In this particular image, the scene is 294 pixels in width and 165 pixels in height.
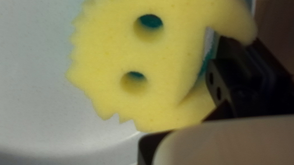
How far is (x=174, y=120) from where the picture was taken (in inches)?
6.68

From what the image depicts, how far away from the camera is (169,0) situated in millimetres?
135

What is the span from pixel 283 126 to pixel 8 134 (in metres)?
0.207

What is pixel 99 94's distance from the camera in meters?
0.163

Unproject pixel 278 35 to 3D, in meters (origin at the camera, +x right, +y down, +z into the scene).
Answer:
(0.103, -0.038, 0.239)

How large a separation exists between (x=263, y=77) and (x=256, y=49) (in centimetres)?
2.0

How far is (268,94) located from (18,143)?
193 mm

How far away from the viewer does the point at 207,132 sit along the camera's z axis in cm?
7.8

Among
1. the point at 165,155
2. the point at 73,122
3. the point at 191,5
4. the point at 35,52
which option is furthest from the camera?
the point at 73,122

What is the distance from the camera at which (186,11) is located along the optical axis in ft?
0.453

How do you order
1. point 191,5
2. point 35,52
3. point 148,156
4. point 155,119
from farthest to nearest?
point 35,52 > point 155,119 > point 191,5 > point 148,156

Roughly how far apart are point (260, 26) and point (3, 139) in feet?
0.719

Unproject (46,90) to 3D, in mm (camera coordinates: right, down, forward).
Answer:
(-74, 6, 212)

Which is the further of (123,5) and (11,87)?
(11,87)

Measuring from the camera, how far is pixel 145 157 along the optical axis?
9.8 cm

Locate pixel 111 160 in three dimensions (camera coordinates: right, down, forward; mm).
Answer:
(-30, 65, 250)

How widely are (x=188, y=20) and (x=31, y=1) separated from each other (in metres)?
0.099

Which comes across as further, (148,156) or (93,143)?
(93,143)

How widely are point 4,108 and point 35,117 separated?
24 millimetres

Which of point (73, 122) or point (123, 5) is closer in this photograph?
point (123, 5)

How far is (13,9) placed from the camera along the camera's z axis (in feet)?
0.566

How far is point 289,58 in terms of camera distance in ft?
0.841

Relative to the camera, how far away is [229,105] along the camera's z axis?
0.113 metres
